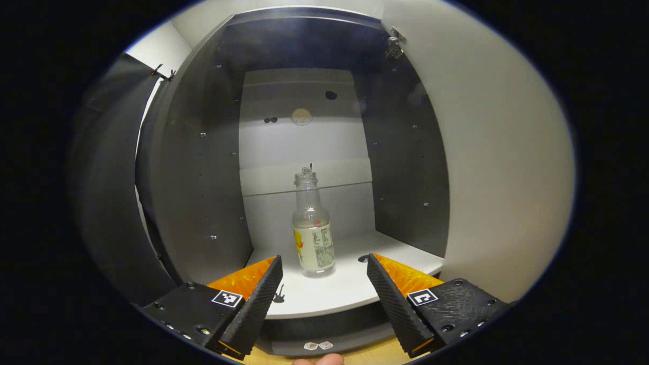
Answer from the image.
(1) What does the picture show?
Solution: A gripper's two jaws reach toward a clear bottle with a label, standing in a cabinet with dark sides and a white shelf.
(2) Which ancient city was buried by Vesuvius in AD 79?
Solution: Pompeii was buried when Vesuvius erupted in AD 79.
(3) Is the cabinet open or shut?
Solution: The cabinet is open.
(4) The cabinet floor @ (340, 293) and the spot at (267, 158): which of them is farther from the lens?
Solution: The spot at (267, 158) sits farther back.
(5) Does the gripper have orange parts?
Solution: Yes, on both jaws.
